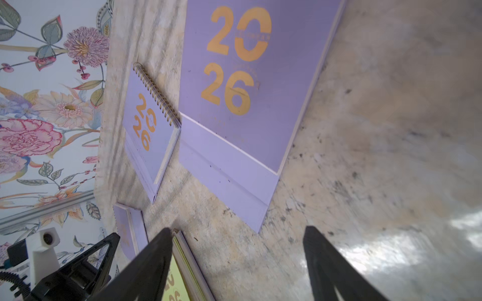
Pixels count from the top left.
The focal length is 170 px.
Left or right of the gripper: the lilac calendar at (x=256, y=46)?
right
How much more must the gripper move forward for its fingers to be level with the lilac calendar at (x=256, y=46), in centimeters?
9.3
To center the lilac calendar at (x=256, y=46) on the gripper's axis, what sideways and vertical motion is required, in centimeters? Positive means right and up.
(1.6, 9.3)
